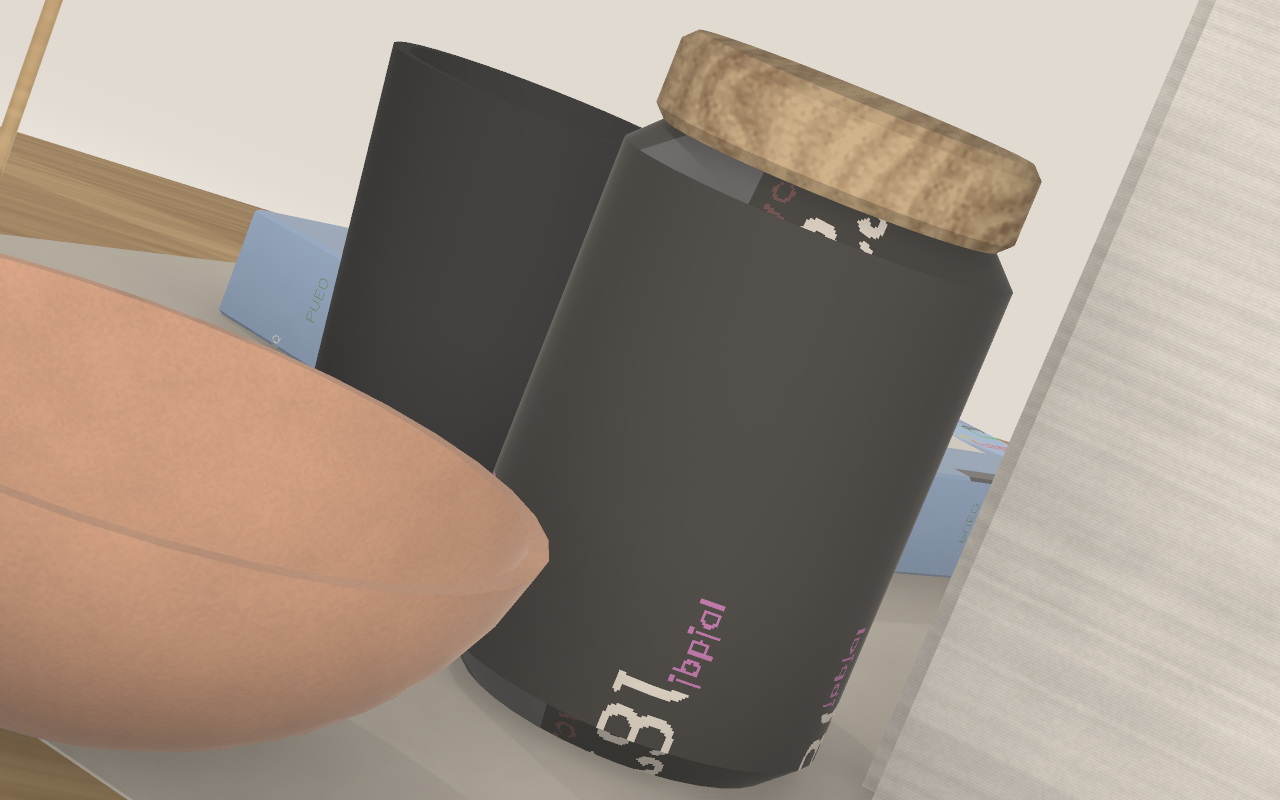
(1) Tell me how far into the scene the jar located at (745, 411) sits, measured from the camera. Use cm. Just the number.
Solution: 39.9
(2) Is the separation between point (1190, 710) and the camera under 90 centimetres? Write 1 for yes and 0 for no.
Solution: 1
(3) Does point (968, 432) appear closer to the camera than point (465, 530) in this picture? Write 1 for yes and 0 for no.
Solution: 0
(4) Would point (484, 782) be more than 20 centimetres from the camera in this shot? Write 1 for yes and 0 for no.
Solution: 1
(5) Point (872, 207) — depth in cm? Just the number.
Solution: 39.6
